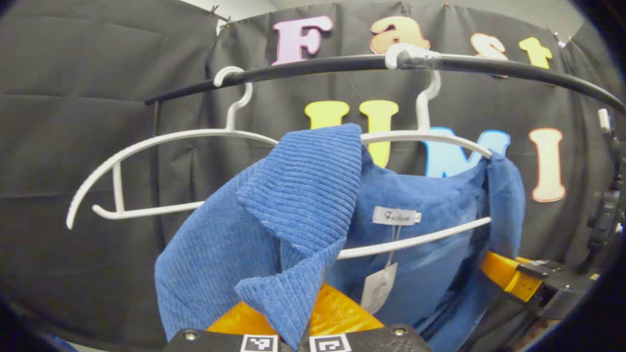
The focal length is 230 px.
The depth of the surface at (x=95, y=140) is 56.1 cm.
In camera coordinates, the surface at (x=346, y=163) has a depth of 12.7 cm.
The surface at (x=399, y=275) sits 21.7 cm from the camera.
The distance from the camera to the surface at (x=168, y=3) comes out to 71.7 cm.
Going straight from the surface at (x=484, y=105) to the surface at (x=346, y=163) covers 83.0 cm.
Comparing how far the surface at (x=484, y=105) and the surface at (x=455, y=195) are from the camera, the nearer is the surface at (x=455, y=195).
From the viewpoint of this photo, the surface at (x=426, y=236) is 19.5 cm away.
